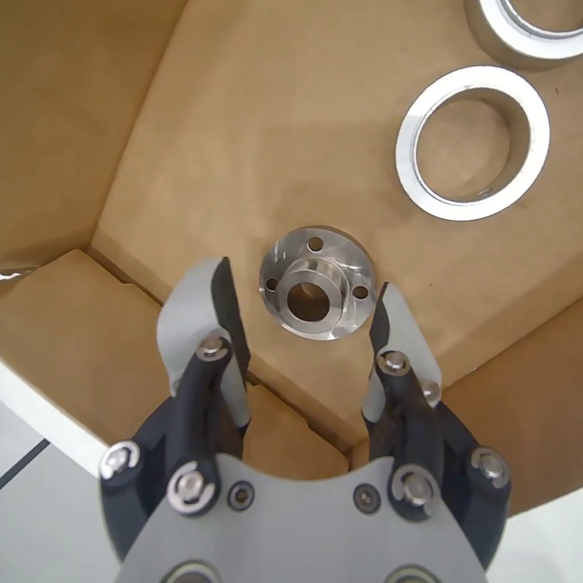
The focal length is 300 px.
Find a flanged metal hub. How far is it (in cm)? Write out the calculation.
Location: (318, 297)
Edge pixels: (259, 283), (375, 283)
Apparent size = 375 - 259 = 116 px
True size ≈ 5.2 cm
Depth = focal length × true size / apparent size = 300 × 5.2 / 116 = 13.4 cm
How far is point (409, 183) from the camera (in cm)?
10.8
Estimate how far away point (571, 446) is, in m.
0.092
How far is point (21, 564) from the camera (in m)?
0.358
